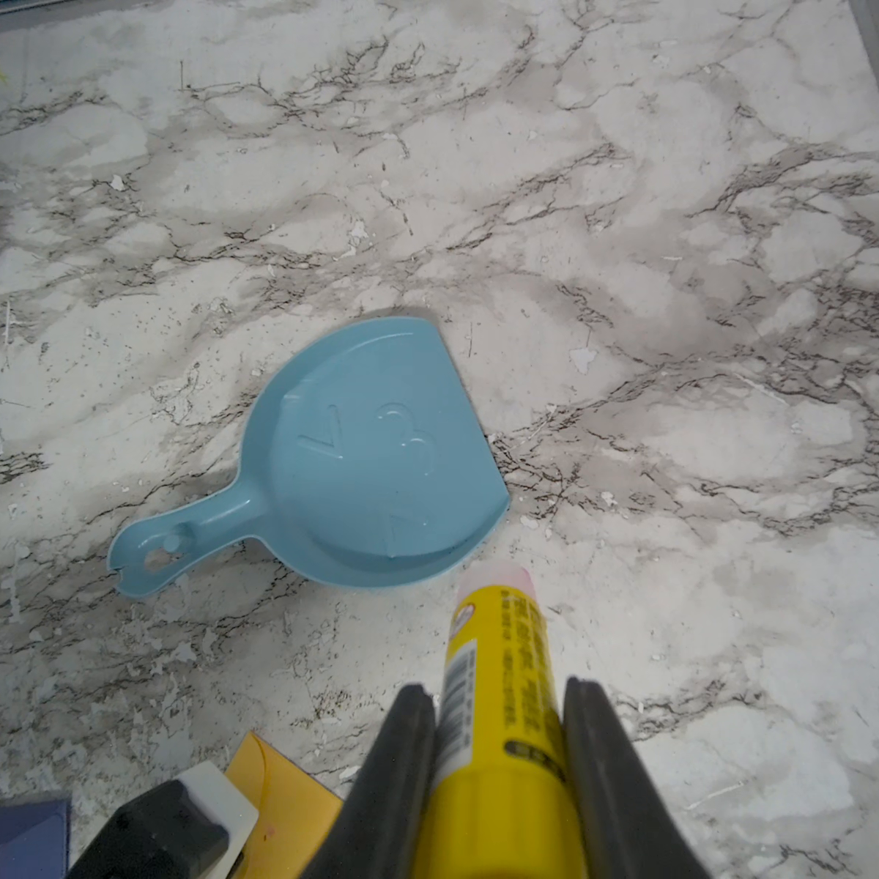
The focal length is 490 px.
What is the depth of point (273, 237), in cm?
32.8
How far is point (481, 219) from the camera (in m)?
0.319
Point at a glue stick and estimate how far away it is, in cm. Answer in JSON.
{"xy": [500, 828], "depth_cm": 5.8}
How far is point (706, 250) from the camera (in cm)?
30.3
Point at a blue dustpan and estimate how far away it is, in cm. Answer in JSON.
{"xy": [368, 489], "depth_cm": 28.8}
